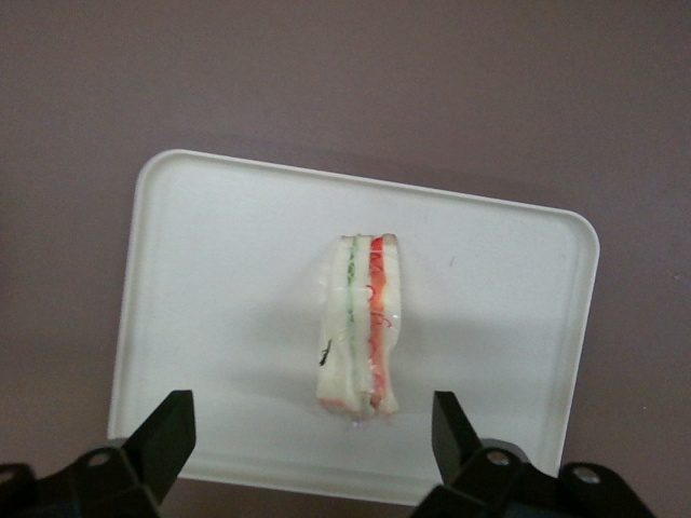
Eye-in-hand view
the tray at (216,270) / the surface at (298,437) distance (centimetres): 15.7
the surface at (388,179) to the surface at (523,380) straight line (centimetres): 20.7
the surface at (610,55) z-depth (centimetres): 34.6
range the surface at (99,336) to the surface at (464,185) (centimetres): 32.8
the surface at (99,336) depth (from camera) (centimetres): 34.5
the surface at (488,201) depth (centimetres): 34.8
